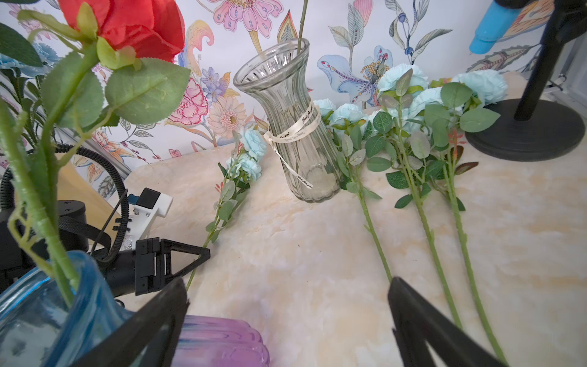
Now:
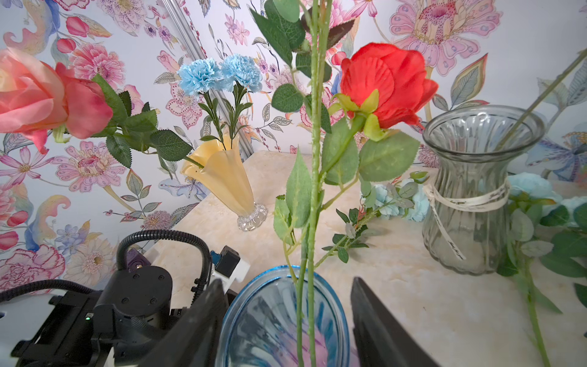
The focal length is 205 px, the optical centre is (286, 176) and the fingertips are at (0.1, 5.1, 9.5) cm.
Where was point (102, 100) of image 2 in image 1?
out of view
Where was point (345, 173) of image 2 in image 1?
[85, 115]
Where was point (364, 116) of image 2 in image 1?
[95, 44]
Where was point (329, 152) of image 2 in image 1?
[57, 94]
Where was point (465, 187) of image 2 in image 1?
[285, 119]
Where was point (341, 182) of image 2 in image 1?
[78, 125]
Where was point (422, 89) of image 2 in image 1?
[152, 4]
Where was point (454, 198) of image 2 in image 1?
[281, 133]
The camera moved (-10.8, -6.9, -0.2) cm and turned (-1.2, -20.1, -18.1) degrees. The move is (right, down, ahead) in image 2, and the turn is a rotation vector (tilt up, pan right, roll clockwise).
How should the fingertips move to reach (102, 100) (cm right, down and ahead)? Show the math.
Match in image 1: out of view, so can't triangulate
Estimated depth ~ 20.8 cm
Right of the camera ~ -18.7 cm
Down from the camera ~ -7.2 cm
From the fingertips = (right, down, depth) - fingertips = (-18.7, -7.2, 20.8) - (0.1, 5.1, 9.5) = (-18.8, -12.3, 11.3) cm
Would the fingertips close on that exact spot? no
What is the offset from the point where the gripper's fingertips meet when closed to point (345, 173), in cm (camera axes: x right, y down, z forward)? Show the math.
Match in image 1: (85, 115)
Lens distortion: small
Without the rotation = (85, 115) rotated by (1.2, 20.1, 18.1) degrees = (213, 85)
Parallax in x = 213 - 345 = -132 px
Pixels from centre = 213 - 286 = -73 px
Depth = (focal length * move right - pixels from centre * move ahead) / parallax = (205 * (-10.8) - (-73) * (-0.2)) / (-132) = (-2214 - 14.6) / (-132) = -2228.6 / (-132) = 16.9 cm
Right of the camera = (x - centre x) * depth / focal length = (345 - 286) * 16.9 / 205 = 4.9 cm
Down from the camera = (y - centre y) * depth / focal length = (173 - 176) * 16.9 / 205 = -0.2 cm
From the fingertips = (right, down, depth) - fingertips = (4.9, -0.2, 16.9) - (0.1, 5.1, 9.5) = (4.8, -5.3, 7.4) cm
Would the fingertips close on that exact spot? no
